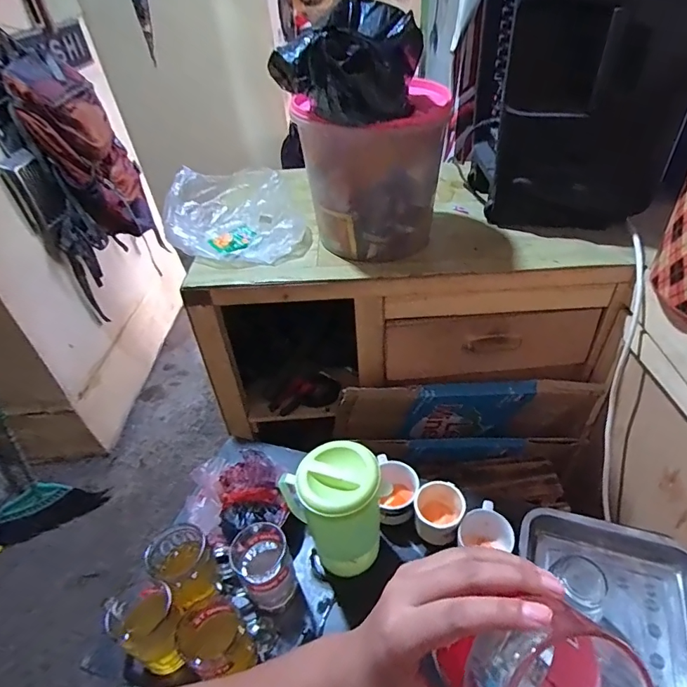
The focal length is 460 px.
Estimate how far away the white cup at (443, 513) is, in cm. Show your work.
Opposite edges: (439, 480), (439, 546)
Actual size ≈ 10.1 cm
Size in the image = 546 − 480 = 66 px
Depth = focal length × actual size / size in the image = 460 × 10.1 / 66 = 70.4 cm
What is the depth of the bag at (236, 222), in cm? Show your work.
Opposite edges: (163, 216), (306, 221)
Actual size ≈ 26.8 cm
Size in the image = √((306 − 163)² + (221 − 216)²) = 143 px
Depth = focal length × actual size / size in the image = 460 × 26.8 / 143 = 86.2 cm
